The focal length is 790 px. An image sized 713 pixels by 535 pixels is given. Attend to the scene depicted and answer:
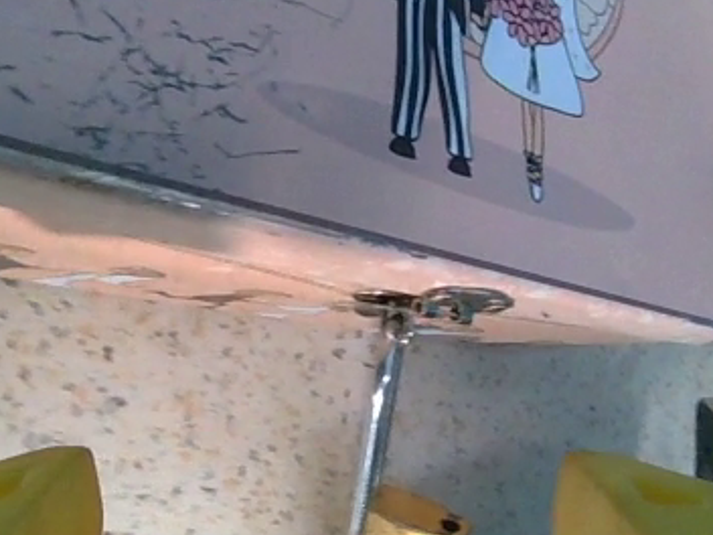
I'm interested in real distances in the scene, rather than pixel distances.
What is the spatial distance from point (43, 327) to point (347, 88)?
9.3cm

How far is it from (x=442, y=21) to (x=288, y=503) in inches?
5.20

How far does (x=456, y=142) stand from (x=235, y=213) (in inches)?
2.11

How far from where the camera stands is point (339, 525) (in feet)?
0.74

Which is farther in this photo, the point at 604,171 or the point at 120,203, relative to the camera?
the point at 604,171

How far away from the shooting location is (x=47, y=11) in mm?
101

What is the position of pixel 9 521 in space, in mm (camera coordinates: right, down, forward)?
(-32, 23, 72)

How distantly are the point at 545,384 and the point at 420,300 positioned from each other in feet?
0.46

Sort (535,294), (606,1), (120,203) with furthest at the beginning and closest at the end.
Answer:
(606,1)
(535,294)
(120,203)

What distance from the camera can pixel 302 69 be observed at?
0.426 feet

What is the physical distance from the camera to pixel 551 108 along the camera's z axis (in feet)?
0.58

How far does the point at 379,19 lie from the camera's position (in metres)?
0.14

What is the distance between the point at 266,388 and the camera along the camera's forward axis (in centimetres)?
21.6

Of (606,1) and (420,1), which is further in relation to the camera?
(606,1)

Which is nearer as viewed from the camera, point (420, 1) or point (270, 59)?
point (270, 59)

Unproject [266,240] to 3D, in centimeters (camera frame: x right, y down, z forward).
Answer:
(-1.5, -0.5, 13.0)

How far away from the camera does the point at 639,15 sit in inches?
8.20

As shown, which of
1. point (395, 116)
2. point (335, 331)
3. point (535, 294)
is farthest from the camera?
point (335, 331)

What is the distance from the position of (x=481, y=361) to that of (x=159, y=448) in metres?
0.12

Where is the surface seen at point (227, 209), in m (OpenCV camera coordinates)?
(-0.020, -0.009, 0.118)

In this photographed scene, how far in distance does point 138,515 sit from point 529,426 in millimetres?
151

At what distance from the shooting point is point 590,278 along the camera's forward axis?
0.583 feet

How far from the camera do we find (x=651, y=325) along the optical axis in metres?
0.20
